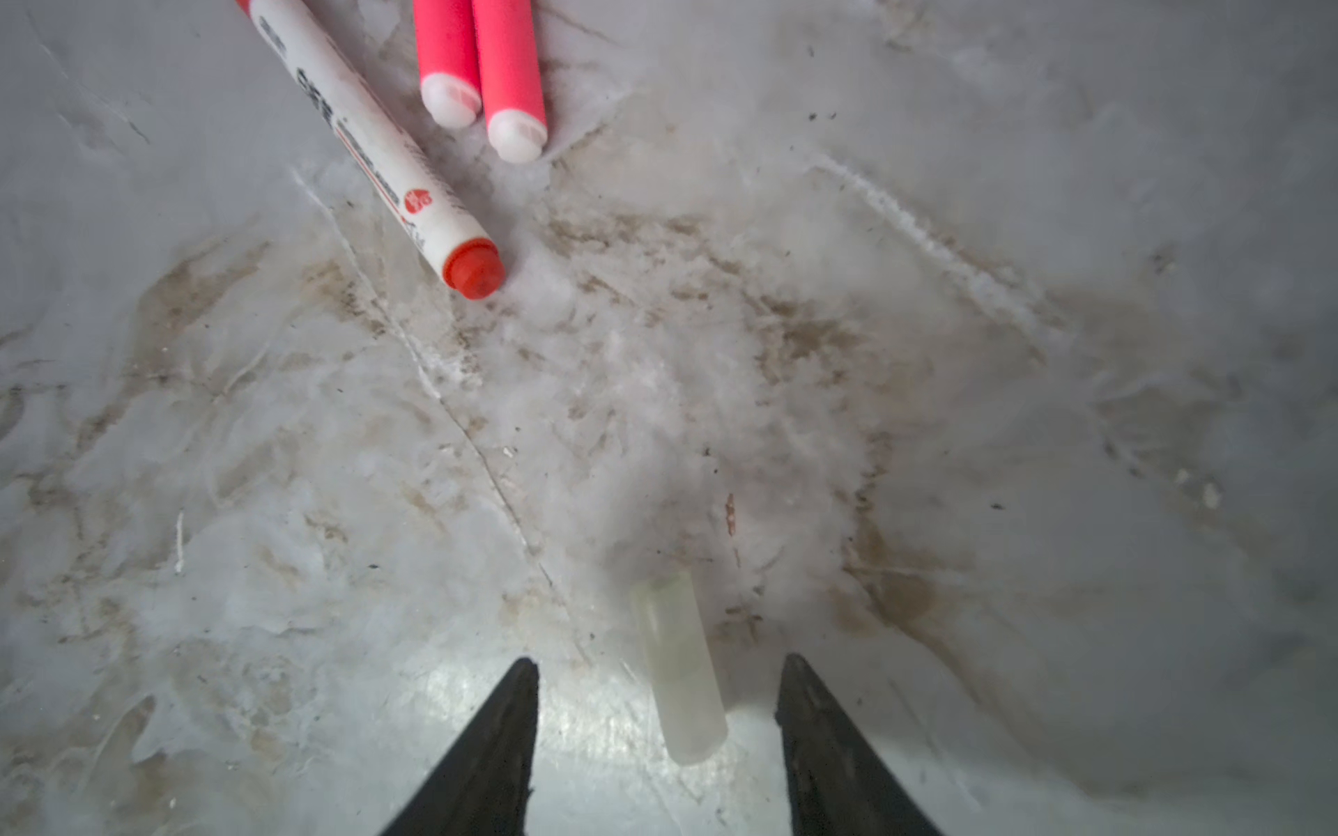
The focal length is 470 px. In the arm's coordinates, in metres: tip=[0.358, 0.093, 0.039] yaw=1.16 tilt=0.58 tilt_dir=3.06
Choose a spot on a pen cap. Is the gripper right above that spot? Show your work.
Pen cap: at (679, 651)
Spot straight below the gripper: (681, 640)
Offset right in the image ~ -0.001 m
Offset up in the image ~ -0.003 m
Image right, in the arm's axes = (cos(yaw), sin(yaw)) = (cos(1.16), sin(1.16)) = (0.399, 0.917)
Image up, in the arm's axes = (-sin(yaw), cos(yaw)) = (-0.917, 0.399)
Move = offset right * image right + offset up * image up = -0.001 * (0.399, 0.917) + (-0.003) * (-0.917, 0.399) = (0.002, -0.002) m
Goal = tip + move = (0.358, 0.093) + (0.002, -0.002) = (0.360, 0.091) m
Length of the move = sqrt(0.002**2 + (-0.002)**2) = 0.003 m
Lined up (within 0.02 m)? 0.003 < 0.02, so yes
